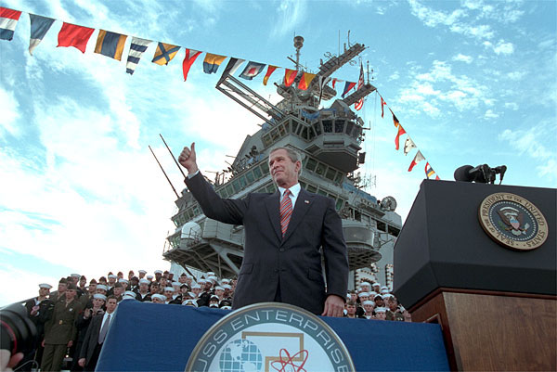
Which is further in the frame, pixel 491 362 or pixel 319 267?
pixel 319 267

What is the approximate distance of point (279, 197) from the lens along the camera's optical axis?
256 cm

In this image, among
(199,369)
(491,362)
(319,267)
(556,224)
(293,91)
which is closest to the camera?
(199,369)

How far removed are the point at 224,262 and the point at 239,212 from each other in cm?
2425

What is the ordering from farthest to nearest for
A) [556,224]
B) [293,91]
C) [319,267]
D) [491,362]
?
1. [293,91]
2. [319,267]
3. [556,224]
4. [491,362]

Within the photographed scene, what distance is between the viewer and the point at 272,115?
91.6ft

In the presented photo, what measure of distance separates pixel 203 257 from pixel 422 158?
14.6 meters

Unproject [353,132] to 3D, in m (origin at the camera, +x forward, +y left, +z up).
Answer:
(25.67, -4.75, 3.42)

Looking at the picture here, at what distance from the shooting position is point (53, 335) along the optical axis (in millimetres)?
7547

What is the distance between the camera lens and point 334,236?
2.45 meters

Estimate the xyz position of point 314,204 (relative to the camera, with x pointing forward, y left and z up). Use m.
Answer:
(2.51, -0.22, -0.12)

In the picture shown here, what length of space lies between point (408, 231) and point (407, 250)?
0.34ft

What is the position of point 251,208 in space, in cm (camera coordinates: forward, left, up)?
(251, 17, -14)

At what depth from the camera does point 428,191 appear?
78.7 inches

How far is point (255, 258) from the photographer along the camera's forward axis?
2.31 metres

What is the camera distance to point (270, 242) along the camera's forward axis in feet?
7.68

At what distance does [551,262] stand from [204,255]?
25.1m

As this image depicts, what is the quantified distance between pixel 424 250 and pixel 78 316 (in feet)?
25.5

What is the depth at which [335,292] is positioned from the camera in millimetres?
2201

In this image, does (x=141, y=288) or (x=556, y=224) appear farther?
(x=141, y=288)

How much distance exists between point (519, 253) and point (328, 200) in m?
1.10

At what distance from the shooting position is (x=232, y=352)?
1415 mm

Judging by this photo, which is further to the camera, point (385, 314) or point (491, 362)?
point (385, 314)
